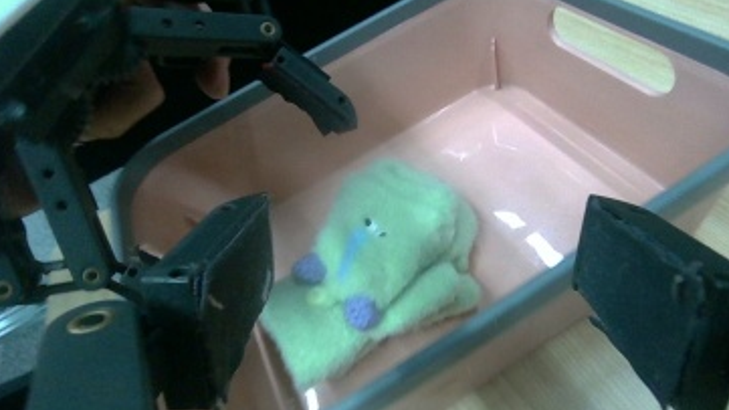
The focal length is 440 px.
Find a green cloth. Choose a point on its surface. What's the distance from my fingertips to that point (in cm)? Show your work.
Where the fingertips would meet: at (415, 229), depth ≈ 11.2 cm
Green cloth: at (380, 281), depth ≈ 20.3 cm
Forward = object depth − fingertip depth = 20.3 − 11.2 = 9.1 cm
Right of the fingertips ≈ -0.9 cm
Down from the fingertips ≈ 3.0 cm
Distance = √(forward² + right² + down²) = √(9.1² + (-0.9)² + 3.0²) = 9.6 cm
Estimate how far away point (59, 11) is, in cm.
12.8
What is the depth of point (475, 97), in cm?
32.1
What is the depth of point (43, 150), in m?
0.129
